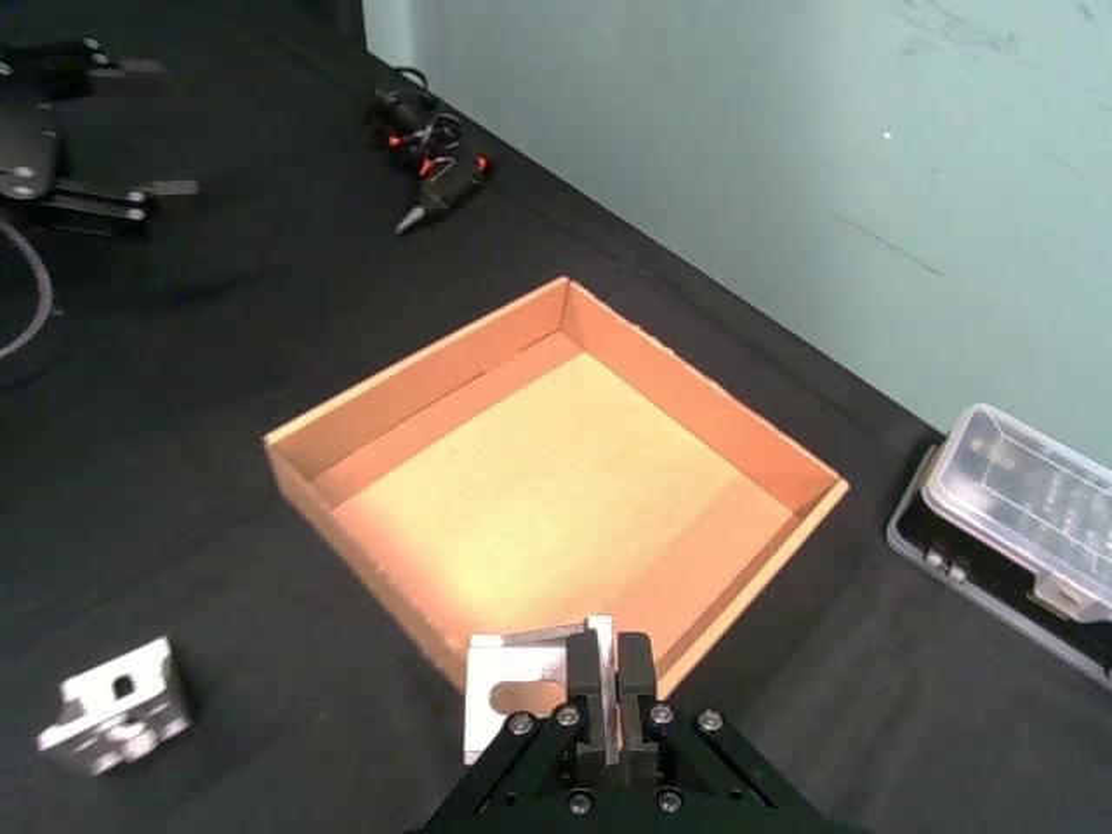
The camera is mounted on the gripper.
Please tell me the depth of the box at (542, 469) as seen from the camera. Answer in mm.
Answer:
Approximately 369 mm.
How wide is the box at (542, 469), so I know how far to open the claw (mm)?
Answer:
Approximately 201 mm.
